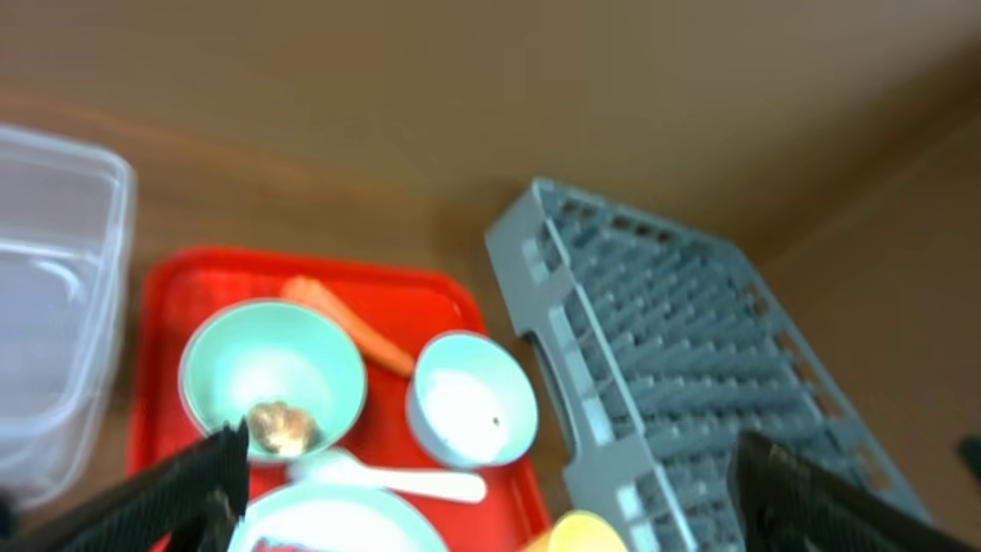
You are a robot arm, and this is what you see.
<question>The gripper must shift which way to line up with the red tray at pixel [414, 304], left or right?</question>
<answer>The red tray at pixel [414, 304]? left.</answer>
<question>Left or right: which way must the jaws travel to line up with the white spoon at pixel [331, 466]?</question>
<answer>Left for the white spoon at pixel [331, 466].</answer>
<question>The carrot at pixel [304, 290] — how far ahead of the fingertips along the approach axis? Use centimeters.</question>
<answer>28.9 cm or so.</answer>
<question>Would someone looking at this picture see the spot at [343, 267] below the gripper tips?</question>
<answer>No.</answer>
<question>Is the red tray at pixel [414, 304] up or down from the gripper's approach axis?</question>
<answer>In the gripper's frame, pointing straight at the red tray at pixel [414, 304] requires the gripper to move down.</answer>
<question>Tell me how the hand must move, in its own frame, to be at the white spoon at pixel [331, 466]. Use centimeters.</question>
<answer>In the end effector's own frame, reaching the white spoon at pixel [331, 466] takes a move of 11.5 cm to the left, 20.7 cm down and 18.9 cm forward.</answer>
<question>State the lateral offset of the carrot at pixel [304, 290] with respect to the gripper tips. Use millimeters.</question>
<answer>My estimate is 154 mm to the left.</answer>
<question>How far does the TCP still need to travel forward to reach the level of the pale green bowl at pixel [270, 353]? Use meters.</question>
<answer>Approx. 0.249 m.</answer>
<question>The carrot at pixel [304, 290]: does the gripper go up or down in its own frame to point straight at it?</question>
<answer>For pointing at the carrot at pixel [304, 290], the required vertical shift in the gripper's frame is down.</answer>
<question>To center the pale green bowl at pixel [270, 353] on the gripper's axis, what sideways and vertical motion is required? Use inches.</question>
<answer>It's 6.8 in to the left and 5.9 in down in the gripper's frame.</answer>
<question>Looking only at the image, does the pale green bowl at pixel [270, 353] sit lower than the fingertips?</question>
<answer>No.</answer>
